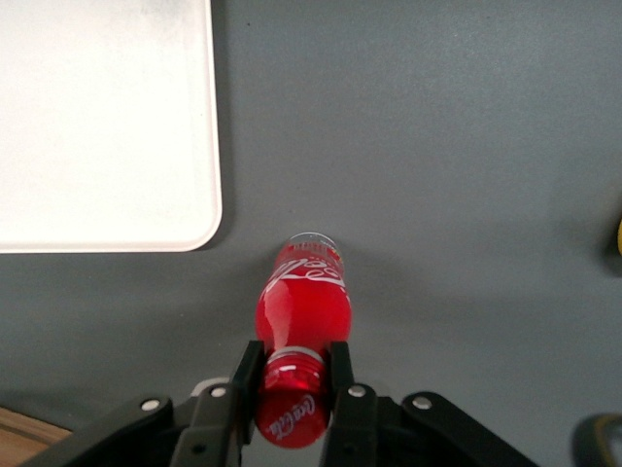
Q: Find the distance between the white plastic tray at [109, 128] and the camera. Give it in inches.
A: 10.9
